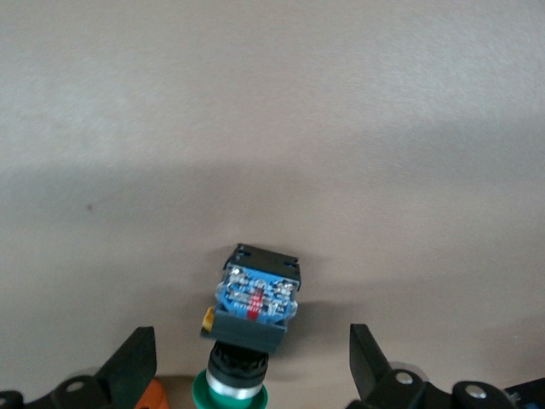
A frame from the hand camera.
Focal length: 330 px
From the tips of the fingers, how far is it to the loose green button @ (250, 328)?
about 1.8 cm
